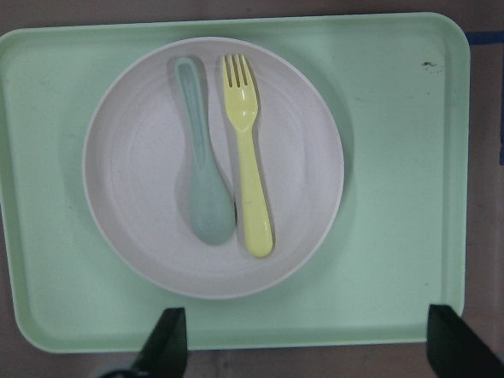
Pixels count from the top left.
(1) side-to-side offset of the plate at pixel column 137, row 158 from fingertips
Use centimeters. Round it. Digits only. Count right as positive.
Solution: -12
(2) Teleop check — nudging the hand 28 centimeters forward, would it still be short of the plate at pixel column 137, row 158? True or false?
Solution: False.
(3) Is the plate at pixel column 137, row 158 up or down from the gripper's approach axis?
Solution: up
